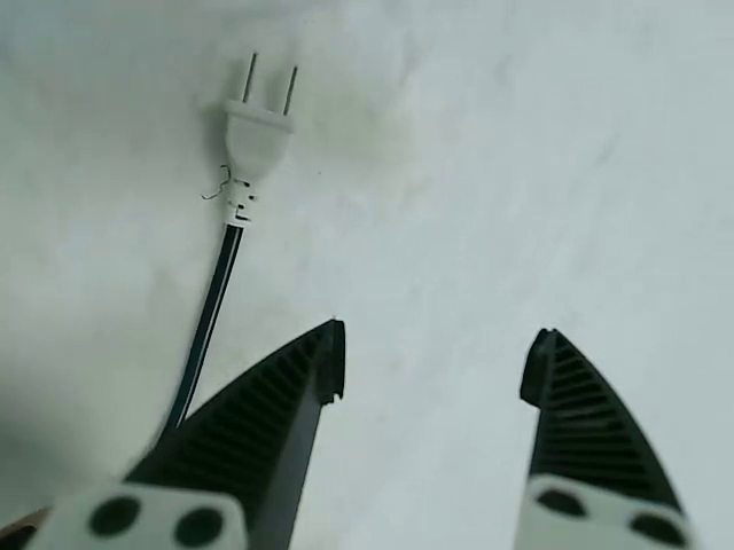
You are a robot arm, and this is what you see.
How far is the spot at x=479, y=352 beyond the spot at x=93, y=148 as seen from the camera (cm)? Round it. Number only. 4
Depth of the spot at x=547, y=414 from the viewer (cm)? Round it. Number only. 10
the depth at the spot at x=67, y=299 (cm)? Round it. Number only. 17
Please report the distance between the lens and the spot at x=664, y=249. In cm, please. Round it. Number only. 21
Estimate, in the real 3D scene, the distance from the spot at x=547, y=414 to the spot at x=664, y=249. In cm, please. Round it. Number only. 14
